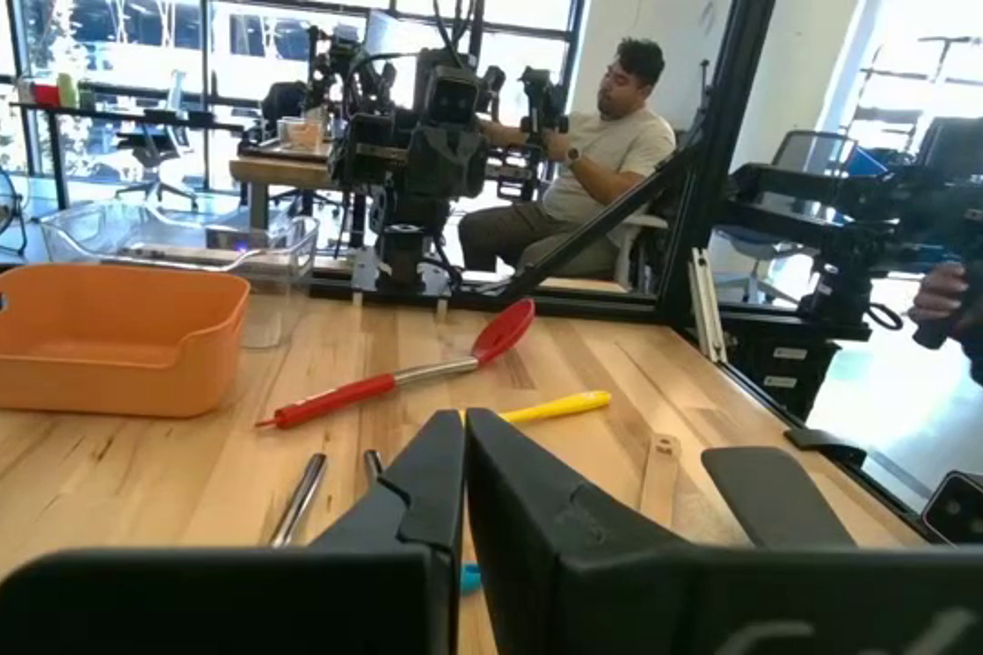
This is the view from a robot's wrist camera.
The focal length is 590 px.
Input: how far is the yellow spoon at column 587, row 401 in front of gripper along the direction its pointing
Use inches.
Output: 15.0 inches ahead.
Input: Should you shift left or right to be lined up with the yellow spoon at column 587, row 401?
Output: Right!
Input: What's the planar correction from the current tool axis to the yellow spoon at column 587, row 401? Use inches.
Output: It's 5.7 inches to the right and 7.2 inches down in the gripper's frame.
